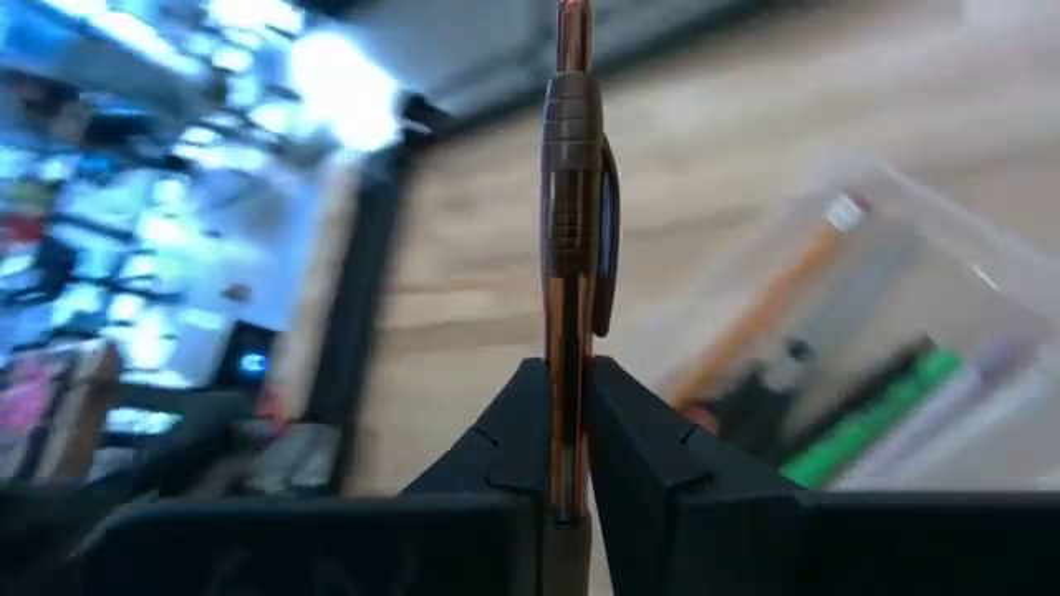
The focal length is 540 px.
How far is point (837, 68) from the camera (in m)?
0.307
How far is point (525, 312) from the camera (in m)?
0.405
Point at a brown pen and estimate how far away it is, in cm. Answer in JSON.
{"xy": [845, 214], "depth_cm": 28.1}
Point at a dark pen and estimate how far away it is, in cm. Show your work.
Location: (580, 176)
Edges: (542, 262), (615, 262)
Size in pixels = 615 - 542 = 73 px
Physical size ≈ 1.3 cm
Depth = focal length * physical size / size in pixels = 540 * 1.3 / 73 = 9.6 cm
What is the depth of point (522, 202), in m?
0.445
